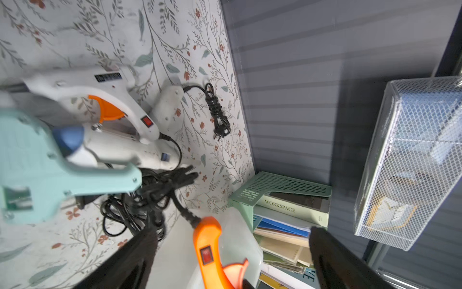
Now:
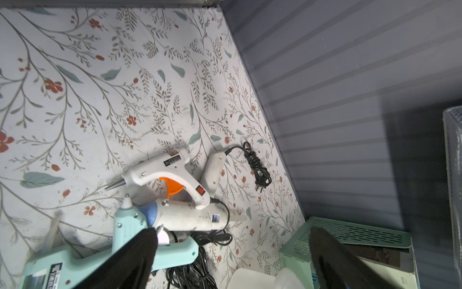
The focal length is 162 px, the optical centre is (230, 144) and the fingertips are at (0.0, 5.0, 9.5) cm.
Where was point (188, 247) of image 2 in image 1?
[126, 173]
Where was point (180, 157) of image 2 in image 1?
[121, 76]
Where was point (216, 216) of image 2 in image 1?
[167, 155]
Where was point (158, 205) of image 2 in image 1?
[86, 129]
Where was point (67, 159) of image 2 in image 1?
out of view
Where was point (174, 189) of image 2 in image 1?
[111, 114]
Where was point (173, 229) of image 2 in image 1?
[107, 159]
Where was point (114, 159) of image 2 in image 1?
[5, 52]
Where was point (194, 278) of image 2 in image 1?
[140, 213]
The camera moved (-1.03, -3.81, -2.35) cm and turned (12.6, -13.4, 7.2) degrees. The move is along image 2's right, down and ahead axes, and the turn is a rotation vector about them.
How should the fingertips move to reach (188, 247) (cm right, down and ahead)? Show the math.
Same point in image 1: (126, 173)
Lens distortion: small, but non-square pixels can throw off triangulation
Depth ~ 24.7 cm
Right of the camera ~ -6.5 cm
Down from the camera ~ 14.8 cm
From the fingertips = (right, down, depth) - fingertips = (-6.5, 14.8, 24.7) - (0.0, 5.0, 9.5) = (-6.5, 9.8, 15.2) cm
Between the fingers? no
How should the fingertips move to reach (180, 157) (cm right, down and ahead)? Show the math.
Same point in image 1: (121, 76)
Lens distortion: small, but non-square pixels can throw off triangulation
Depth ~ 28.1 cm
Right of the camera = (x - centre x) * depth / focal length = (180 - 230) * 28.1 / 162 = -8.7 cm
Down from the camera = (y - centre y) * depth / focal length = (157 - 144) * 28.1 / 162 = 2.3 cm
From the fingertips = (right, down, depth) - fingertips = (-8.7, 2.3, 28.1) - (0.0, 5.0, 9.5) = (-8.7, -2.7, 18.6) cm
Between the fingers? no
